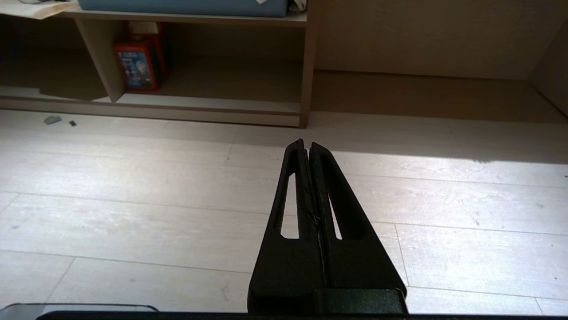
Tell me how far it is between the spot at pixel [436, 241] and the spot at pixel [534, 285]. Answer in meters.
0.243 m

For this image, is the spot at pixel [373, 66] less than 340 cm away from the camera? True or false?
True

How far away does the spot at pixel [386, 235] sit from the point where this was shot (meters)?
0.837 m

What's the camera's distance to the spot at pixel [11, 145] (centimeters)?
110.1 cm

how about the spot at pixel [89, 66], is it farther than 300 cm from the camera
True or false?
False

